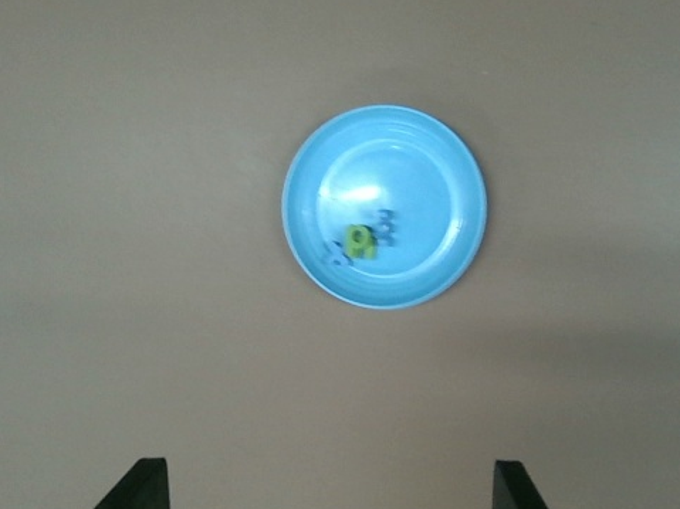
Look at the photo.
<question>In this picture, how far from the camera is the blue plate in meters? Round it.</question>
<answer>0.56 meters</answer>
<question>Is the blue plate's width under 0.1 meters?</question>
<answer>no</answer>
